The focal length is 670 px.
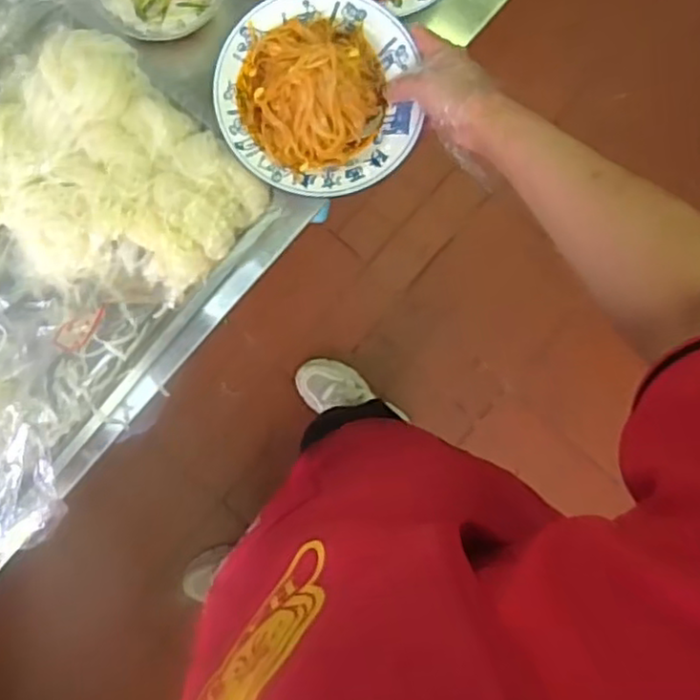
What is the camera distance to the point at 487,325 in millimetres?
1454

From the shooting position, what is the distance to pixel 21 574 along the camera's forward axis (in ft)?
4.652

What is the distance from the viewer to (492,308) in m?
1.439

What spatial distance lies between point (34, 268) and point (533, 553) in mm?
522

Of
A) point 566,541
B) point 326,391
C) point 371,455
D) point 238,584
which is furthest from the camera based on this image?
point 326,391

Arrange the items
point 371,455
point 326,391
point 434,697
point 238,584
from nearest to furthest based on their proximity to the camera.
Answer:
point 434,697 → point 238,584 → point 371,455 → point 326,391

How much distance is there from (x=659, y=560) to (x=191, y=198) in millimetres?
471

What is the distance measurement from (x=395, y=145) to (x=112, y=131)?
0.894 ft

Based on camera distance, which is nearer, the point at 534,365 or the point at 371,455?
the point at 371,455

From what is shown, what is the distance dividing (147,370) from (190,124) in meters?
0.247

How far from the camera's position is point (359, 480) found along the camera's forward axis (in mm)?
630

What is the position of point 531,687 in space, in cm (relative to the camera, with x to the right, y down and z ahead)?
(5.5, 10.7, 25.3)

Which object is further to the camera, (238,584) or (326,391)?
(326,391)

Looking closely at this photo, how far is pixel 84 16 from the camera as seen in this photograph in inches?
22.99

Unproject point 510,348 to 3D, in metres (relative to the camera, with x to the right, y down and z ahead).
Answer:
(0.307, -0.020, 1.455)

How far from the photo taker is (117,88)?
0.582m

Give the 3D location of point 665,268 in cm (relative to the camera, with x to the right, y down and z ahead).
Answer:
(19.1, -5.7, 45.9)

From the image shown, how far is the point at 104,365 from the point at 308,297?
78.0 cm

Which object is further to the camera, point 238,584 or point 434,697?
point 238,584

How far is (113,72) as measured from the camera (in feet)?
1.897

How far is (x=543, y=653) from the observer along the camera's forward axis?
263mm

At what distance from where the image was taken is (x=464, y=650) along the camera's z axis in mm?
275

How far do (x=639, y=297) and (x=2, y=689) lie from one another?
1489 mm
